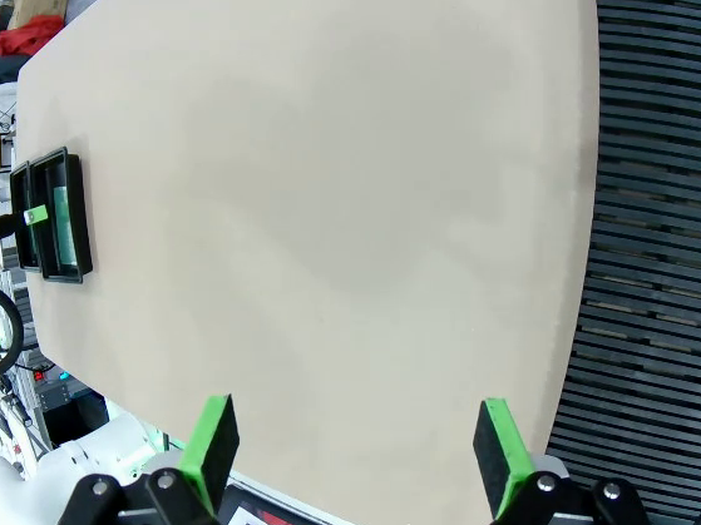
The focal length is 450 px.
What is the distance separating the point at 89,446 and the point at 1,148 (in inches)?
51.69

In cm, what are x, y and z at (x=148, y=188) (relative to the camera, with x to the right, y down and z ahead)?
(-22.1, -8.3, 45.4)

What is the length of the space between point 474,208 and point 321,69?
15.5cm

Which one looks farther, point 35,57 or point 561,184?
point 35,57

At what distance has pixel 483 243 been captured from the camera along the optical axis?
276mm

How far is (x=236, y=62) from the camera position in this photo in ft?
1.18

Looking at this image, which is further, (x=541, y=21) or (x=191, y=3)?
(x=191, y=3)

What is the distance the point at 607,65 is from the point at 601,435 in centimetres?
21.4

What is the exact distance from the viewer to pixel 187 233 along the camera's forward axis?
0.43m

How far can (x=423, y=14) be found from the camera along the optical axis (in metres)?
0.27

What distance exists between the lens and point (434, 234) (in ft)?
0.96

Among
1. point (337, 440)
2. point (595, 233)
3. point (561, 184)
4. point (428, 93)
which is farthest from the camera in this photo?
point (337, 440)

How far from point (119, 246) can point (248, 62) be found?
0.29 m

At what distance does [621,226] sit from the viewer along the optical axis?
20.9 centimetres

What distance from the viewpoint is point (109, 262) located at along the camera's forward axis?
527mm

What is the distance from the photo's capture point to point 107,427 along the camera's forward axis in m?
0.80

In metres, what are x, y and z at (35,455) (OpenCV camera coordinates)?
(-1.382, 0.826, 1.479)

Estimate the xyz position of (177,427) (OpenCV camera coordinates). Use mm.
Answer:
(-220, 208, 512)

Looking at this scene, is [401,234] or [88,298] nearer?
[401,234]

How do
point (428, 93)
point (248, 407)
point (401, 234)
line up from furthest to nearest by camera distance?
1. point (248, 407)
2. point (401, 234)
3. point (428, 93)

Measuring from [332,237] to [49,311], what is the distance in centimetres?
66.7

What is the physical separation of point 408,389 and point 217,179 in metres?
0.25

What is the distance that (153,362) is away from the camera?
1.675 feet
